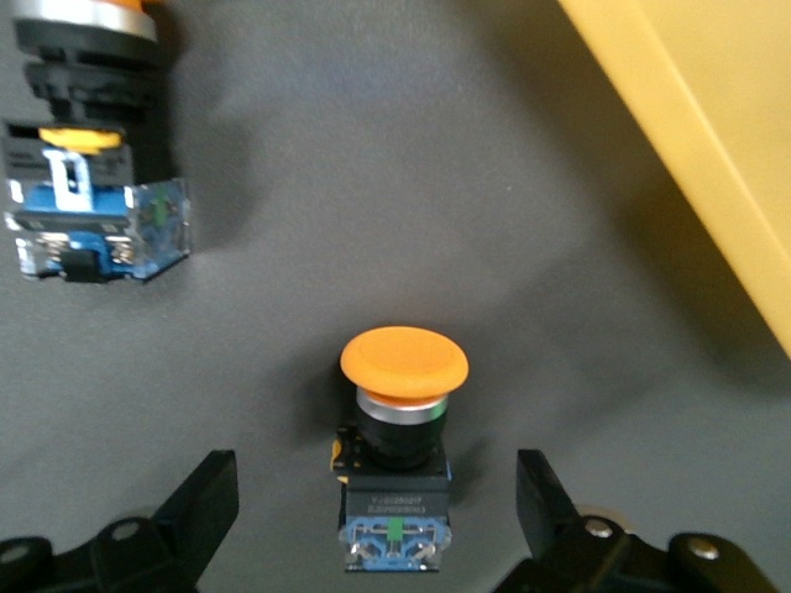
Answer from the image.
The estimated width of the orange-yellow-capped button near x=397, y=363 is 3.9 cm.
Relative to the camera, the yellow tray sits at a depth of 14.6 cm.
